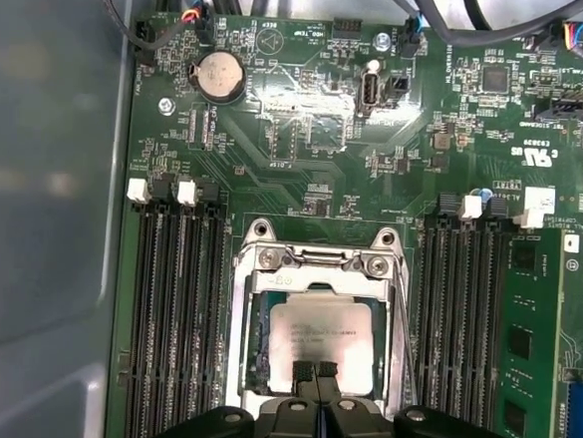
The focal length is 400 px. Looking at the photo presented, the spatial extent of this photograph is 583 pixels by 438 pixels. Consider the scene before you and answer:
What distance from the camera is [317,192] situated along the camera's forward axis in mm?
175

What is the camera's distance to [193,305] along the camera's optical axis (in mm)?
171

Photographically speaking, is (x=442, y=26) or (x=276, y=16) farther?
(x=276, y=16)

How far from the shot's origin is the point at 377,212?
0.571 feet

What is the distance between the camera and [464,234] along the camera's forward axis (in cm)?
16.8

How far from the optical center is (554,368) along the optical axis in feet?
0.45

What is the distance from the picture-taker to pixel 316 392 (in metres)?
0.13

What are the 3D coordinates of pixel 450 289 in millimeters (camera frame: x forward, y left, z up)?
(169, -69, -31)

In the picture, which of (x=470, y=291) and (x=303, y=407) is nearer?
(x=303, y=407)

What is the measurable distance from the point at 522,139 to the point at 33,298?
0.20 meters

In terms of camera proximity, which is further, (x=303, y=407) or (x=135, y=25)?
(x=135, y=25)

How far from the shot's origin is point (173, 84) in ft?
0.59

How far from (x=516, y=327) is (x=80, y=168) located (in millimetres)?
180

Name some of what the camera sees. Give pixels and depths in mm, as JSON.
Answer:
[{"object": "silver cpu cover", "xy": [316, 264], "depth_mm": 167}]

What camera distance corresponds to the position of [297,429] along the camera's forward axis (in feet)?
0.32

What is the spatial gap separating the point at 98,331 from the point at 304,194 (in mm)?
105

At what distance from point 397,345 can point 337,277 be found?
0.04 metres

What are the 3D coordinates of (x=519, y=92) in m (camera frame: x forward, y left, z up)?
(0.176, -0.102, 0.057)
